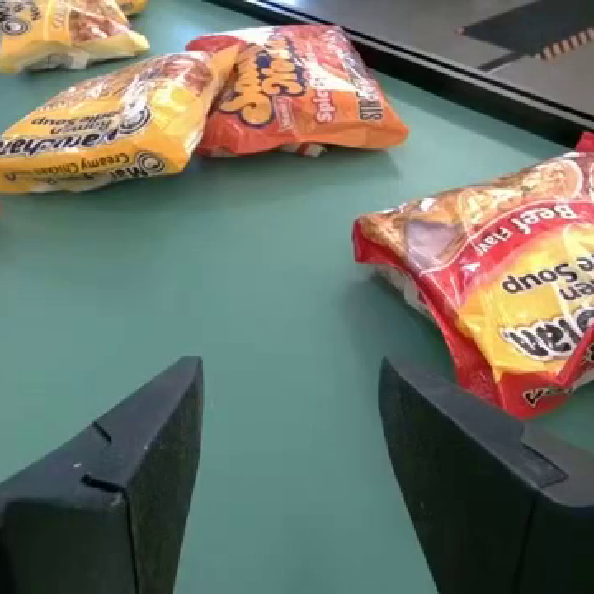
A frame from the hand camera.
**If the red-orange packet at (301, 101) rolls and bumps the red Maruchan beef packet at (570, 263), does the red Maruchan beef packet at (570, 263) get pushed left or right as the camera sees it?
(a) left
(b) right**
b

**If a cursor moved straight across the picture from right to left, would it pass the red Maruchan beef packet at (570, 263) before the red-orange packet at (301, 101)?
(a) yes
(b) no**
a

**Suppose someone stood far beyond both objects, looking straight back toward the camera. Which would be nearer to them, the red-orange packet at (301, 101) or the red Maruchan beef packet at (570, 263)?
(a) the red Maruchan beef packet
(b) the red-orange packet**
b

